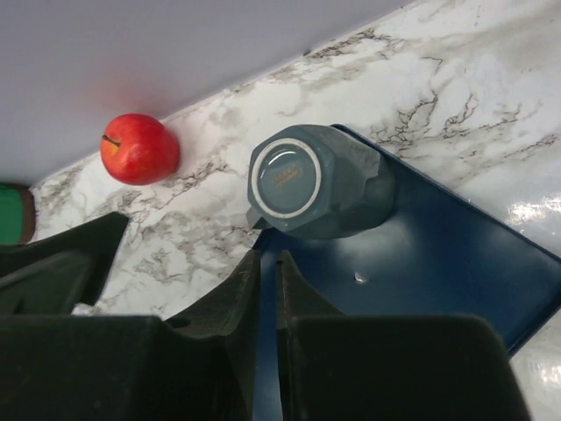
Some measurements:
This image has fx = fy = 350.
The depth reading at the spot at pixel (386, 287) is 0.287 m.
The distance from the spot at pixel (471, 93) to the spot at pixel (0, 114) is 0.438 m.
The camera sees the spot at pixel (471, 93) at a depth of 0.253 m.
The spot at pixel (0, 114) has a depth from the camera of 0.347 m.
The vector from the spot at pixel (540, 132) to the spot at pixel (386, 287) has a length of 0.158 m.
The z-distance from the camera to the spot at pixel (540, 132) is 0.233 m.
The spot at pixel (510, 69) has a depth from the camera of 0.240 m.
